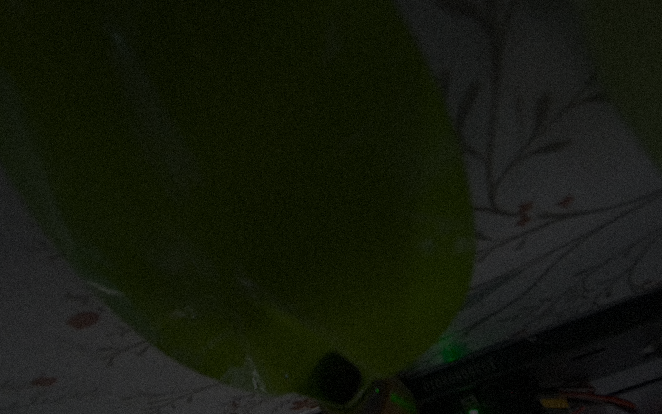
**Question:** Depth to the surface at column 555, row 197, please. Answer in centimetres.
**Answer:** 9

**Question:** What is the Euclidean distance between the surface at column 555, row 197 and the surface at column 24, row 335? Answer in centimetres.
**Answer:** 14

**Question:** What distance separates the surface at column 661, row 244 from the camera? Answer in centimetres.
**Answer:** 12

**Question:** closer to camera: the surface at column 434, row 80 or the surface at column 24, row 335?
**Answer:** surface at column 434, row 80

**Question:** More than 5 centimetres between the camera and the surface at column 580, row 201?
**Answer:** Yep

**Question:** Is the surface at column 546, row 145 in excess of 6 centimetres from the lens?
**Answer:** Yep

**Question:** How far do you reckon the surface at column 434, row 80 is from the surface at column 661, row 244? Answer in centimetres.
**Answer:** 11

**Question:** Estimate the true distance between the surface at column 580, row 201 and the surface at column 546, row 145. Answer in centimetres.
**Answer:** 3

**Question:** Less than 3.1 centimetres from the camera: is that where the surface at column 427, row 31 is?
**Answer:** Nope

